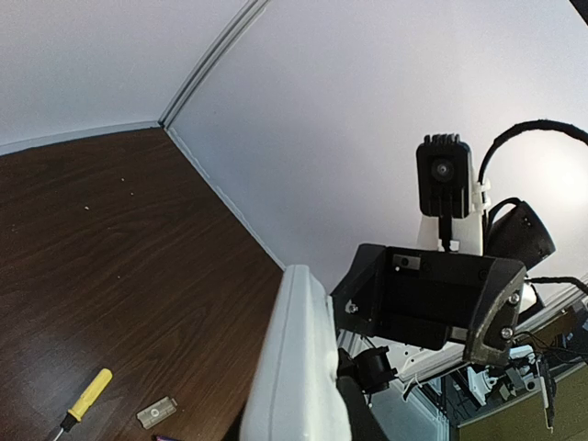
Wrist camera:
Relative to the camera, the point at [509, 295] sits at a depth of 13.8 centimeters.
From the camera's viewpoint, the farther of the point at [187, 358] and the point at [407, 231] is the point at [407, 231].
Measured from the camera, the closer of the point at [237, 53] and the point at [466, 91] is the point at [466, 91].
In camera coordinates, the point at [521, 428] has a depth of 188.1 centimeters.
